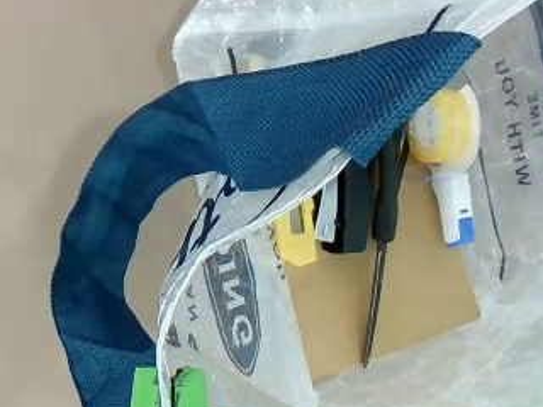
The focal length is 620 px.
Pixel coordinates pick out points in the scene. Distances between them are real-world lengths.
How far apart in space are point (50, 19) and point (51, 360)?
0.686 feet

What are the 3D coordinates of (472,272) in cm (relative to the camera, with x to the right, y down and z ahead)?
(14.3, 4.7, 41.8)

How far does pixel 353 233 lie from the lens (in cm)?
37.2

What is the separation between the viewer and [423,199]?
408 millimetres

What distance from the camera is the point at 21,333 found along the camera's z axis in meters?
0.34

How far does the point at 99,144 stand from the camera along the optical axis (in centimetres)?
35.6

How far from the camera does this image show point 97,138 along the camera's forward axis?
355 millimetres

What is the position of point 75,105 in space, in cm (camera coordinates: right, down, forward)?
(-11.6, -5.9, 35.0)

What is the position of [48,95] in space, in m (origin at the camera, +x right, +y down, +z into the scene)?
(-0.131, -0.065, 0.345)

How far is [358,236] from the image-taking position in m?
0.37

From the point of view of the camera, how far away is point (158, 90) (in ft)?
1.20

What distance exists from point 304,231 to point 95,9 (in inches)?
7.25

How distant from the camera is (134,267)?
1.186 ft

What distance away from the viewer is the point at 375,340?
403 millimetres
